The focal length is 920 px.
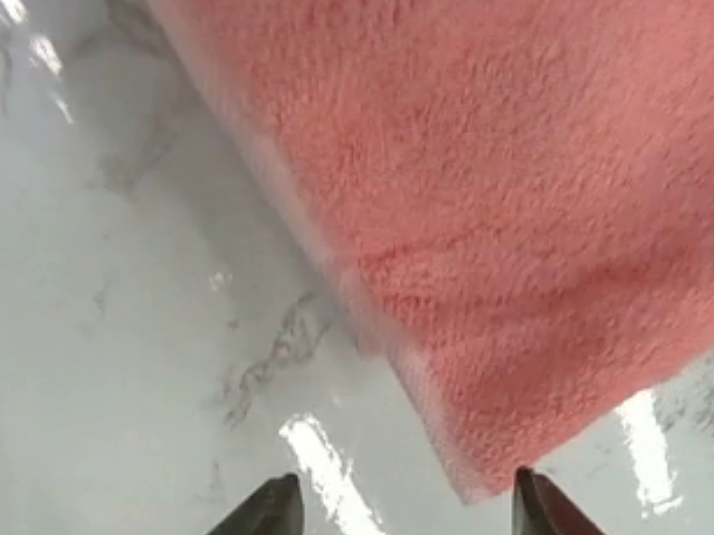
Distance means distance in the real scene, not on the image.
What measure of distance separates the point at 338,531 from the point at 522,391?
0.281 feet

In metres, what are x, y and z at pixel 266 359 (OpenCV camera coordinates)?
(-0.021, 0.021, 0.210)

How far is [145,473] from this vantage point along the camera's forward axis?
8.61 inches

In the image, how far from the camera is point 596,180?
0.562ft

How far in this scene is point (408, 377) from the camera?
0.177 metres

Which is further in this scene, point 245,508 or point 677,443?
point 677,443

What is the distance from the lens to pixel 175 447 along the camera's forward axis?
0.712 feet

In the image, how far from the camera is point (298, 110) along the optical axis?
14.9 centimetres

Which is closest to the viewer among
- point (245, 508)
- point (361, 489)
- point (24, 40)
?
point (245, 508)

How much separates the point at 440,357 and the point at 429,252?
23mm

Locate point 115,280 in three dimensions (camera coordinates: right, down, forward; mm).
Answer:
(-50, 3, 193)

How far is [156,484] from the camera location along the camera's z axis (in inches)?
8.73

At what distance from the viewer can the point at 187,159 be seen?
0.183m

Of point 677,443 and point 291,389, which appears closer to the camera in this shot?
point 291,389

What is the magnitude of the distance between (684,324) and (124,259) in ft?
0.375

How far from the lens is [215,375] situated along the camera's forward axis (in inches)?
8.25

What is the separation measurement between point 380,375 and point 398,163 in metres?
0.073

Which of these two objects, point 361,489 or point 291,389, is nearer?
point 291,389

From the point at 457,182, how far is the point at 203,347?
0.073 meters

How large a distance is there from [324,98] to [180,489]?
11.7cm

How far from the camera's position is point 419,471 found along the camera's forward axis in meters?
0.237

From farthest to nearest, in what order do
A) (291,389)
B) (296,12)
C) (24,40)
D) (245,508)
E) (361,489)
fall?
(361,489) → (291,389) → (24,40) → (296,12) → (245,508)

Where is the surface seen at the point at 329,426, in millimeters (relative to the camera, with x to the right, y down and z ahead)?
(-7, 40, 223)
